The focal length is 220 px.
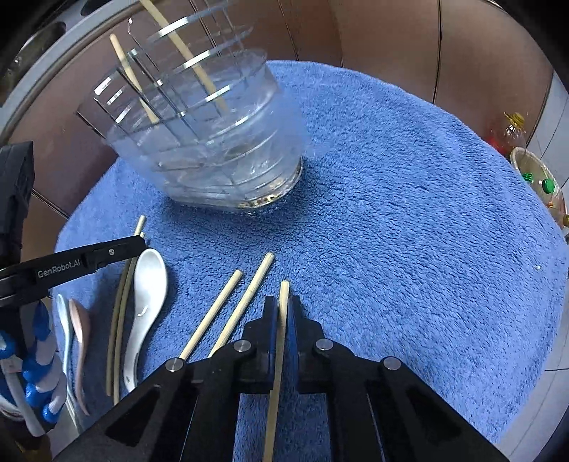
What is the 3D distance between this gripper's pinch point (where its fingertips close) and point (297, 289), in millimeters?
14

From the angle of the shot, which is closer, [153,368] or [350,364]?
[350,364]

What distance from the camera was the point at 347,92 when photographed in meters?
0.202

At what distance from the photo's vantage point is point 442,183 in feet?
0.433

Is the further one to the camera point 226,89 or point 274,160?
point 274,160

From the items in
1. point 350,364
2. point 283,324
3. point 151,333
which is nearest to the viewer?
point 350,364

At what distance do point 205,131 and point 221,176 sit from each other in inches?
1.38

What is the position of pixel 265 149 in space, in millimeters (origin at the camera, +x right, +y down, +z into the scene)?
(-9, -55, 115)

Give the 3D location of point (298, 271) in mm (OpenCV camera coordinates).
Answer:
(11, 15, 137)

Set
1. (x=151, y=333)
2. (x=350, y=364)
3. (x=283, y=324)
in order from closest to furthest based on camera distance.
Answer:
(x=350, y=364), (x=283, y=324), (x=151, y=333)

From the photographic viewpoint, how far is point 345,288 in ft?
0.410

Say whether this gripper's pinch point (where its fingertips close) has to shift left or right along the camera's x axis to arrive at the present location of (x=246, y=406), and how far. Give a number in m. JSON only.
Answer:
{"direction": "left", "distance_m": 0.023}

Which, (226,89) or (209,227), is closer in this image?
(226,89)

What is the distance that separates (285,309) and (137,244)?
13.6cm

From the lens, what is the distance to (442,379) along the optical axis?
85 mm

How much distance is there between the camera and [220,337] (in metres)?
0.128

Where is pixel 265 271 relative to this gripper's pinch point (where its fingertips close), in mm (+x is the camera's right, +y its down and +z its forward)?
(-11, -21, 11)

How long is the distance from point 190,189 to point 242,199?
0.042m

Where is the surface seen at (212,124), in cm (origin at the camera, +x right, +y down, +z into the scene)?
(-3.2, -5.8, 8.8)

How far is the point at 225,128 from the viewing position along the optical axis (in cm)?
9.2

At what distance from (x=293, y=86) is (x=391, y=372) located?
0.316 meters

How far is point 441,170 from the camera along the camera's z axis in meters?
0.136

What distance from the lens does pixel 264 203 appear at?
0.153 m

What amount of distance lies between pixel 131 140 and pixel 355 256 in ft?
0.528

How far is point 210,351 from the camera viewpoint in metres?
0.128

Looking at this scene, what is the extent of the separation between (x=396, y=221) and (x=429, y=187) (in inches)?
1.78

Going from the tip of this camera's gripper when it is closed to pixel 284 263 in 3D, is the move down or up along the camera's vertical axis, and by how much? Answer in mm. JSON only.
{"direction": "up", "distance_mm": 26}
